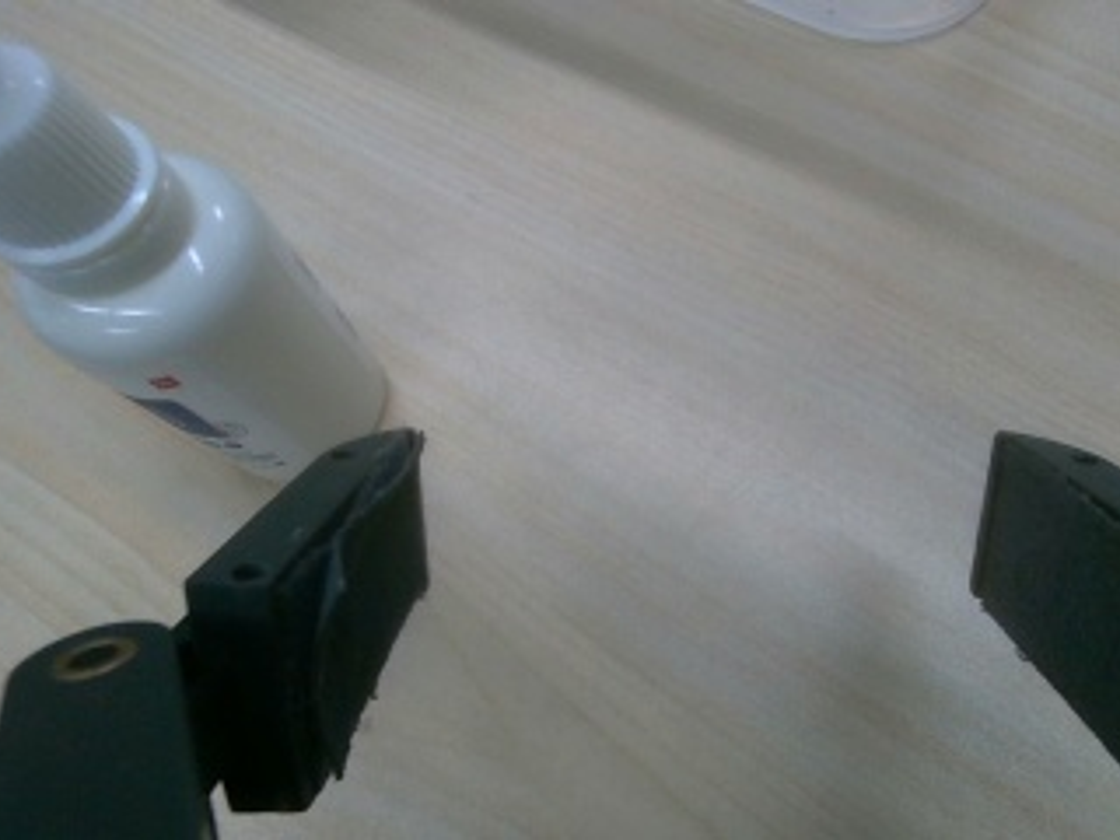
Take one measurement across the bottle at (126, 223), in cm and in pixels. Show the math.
Real span ≈ 2.5 cm
Endpoints: (49, 344), (170, 155)
Apparent span = √((170 − 49)² + (344 − 155)²) = 224 px
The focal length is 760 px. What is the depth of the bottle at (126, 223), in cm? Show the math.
Distance = focal length × real span / apparent span = 760 × 2.5 / 224 = 8.5 cm
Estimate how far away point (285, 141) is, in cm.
16.1
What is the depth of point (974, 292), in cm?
13.8
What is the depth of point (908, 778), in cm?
11.1
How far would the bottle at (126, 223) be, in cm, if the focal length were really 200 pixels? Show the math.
Distance = focal length × real span / apparent span = 200 × 2.5 / 224 = 2.2 cm
